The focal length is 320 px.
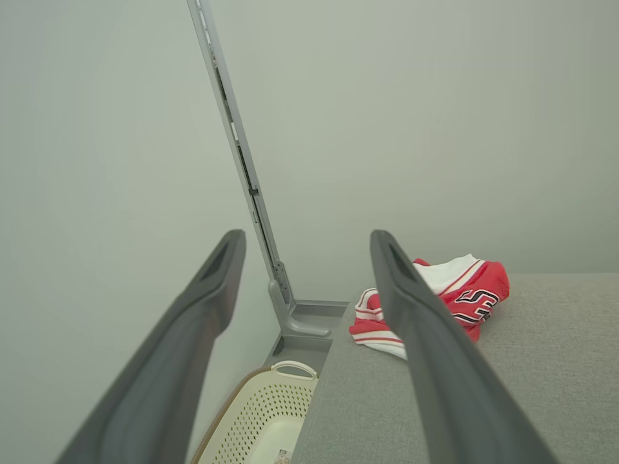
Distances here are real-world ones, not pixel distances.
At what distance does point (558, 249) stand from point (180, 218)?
0.875 m

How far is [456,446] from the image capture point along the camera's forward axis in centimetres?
5.5

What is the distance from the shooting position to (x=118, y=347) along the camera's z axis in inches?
18.82

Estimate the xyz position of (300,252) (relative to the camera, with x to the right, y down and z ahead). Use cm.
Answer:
(-2.9, 6.4, 101.0)

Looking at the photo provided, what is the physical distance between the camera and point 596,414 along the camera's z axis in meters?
0.323

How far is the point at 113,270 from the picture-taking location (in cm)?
47.9

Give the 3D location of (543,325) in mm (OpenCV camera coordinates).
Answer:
(316, 126, 437)

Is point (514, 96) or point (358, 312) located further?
point (514, 96)

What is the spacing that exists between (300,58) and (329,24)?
10.0cm

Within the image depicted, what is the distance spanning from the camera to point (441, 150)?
75.9 centimetres

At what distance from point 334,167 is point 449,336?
0.808m

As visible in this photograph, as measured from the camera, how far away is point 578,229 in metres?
0.744

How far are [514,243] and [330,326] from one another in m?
0.550

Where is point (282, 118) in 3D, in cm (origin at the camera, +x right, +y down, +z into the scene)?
(-7.2, -30.3, 82.8)

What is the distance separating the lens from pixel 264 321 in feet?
2.923

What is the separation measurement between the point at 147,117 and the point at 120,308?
1.109 ft

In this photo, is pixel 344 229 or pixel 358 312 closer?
pixel 358 312

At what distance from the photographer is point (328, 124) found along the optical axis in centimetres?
80.4

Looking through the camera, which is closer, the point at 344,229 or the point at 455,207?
the point at 455,207

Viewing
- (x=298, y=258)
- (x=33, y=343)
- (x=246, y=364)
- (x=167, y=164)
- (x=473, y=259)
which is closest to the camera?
(x=33, y=343)

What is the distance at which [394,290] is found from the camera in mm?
84

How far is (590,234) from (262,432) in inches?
35.19

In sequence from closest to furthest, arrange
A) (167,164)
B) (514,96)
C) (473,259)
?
(473,259) < (167,164) < (514,96)
